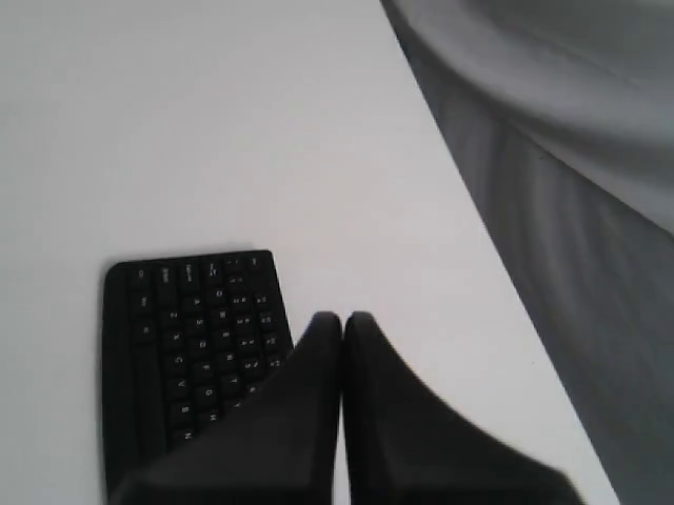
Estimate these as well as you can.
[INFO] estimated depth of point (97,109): 529 millimetres
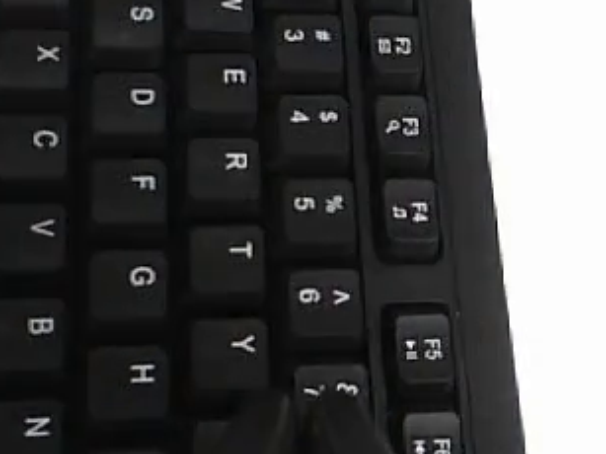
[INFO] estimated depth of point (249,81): 202 millimetres
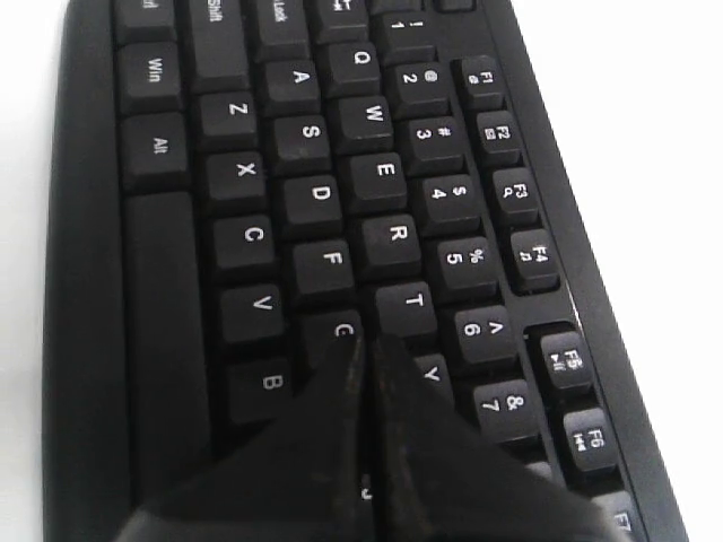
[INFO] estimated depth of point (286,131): 154 millimetres
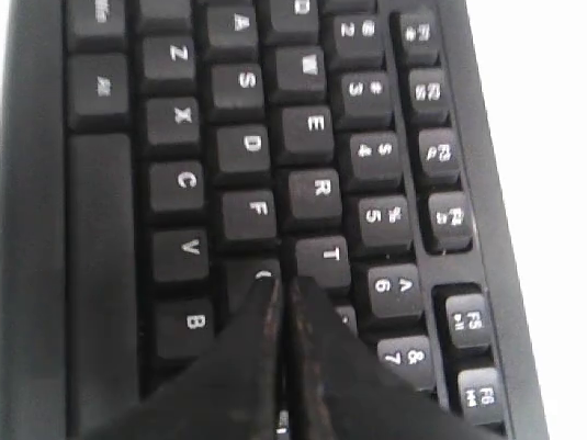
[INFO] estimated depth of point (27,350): 139 millimetres
